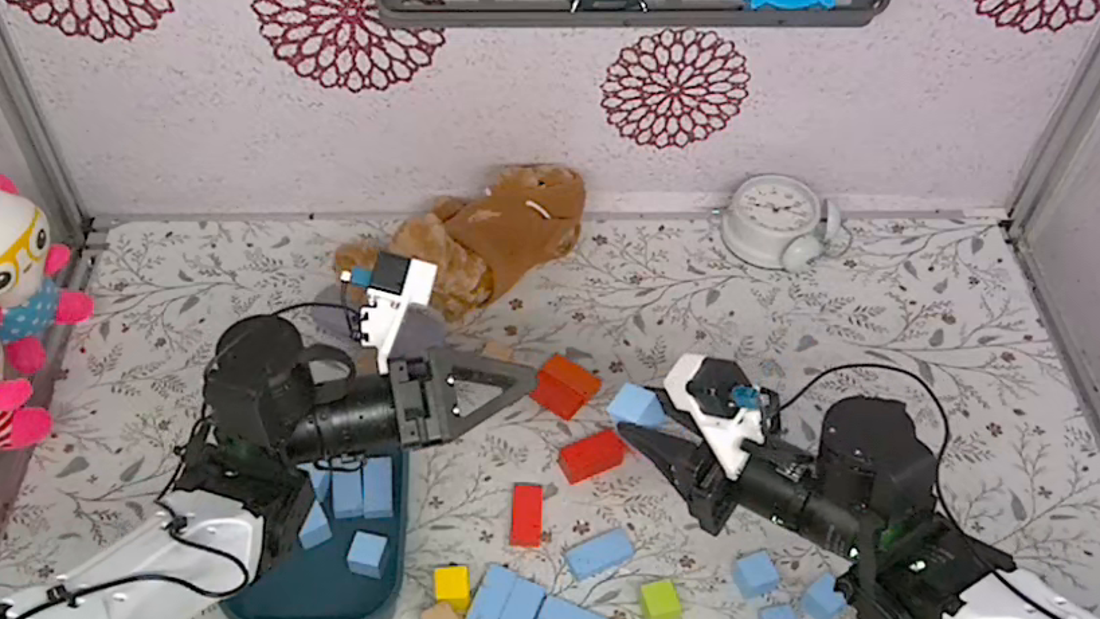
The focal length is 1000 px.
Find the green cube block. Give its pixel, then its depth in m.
(662, 604), 0.902 m
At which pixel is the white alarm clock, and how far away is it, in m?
(775, 219), 1.196 m
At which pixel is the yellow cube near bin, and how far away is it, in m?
(451, 583), 0.918 m
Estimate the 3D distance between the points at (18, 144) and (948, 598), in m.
1.057
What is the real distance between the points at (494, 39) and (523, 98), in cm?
8.3
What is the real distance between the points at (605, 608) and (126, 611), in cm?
51.8
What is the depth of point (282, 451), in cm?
66.5
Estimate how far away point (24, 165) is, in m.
1.171
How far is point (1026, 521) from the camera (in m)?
0.979
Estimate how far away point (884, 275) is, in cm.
118.9
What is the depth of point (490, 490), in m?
1.002
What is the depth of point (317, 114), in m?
1.168
